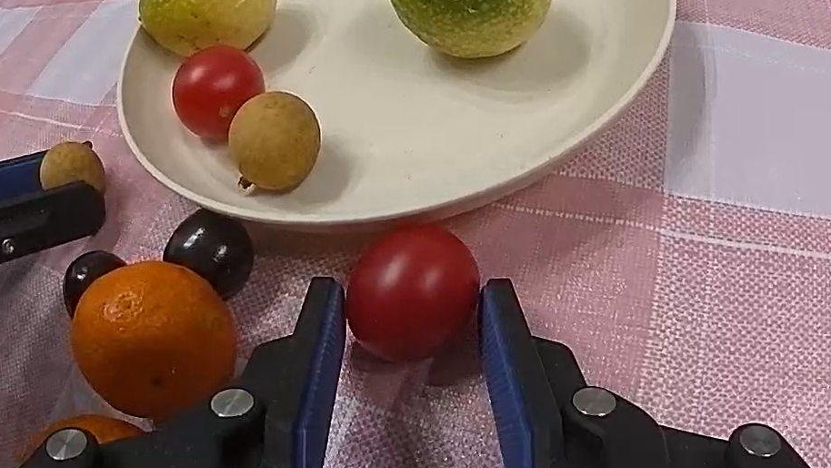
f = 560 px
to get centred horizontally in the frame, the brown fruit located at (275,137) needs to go right.
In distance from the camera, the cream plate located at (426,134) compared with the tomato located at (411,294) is farther.
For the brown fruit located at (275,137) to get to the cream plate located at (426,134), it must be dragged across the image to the right.
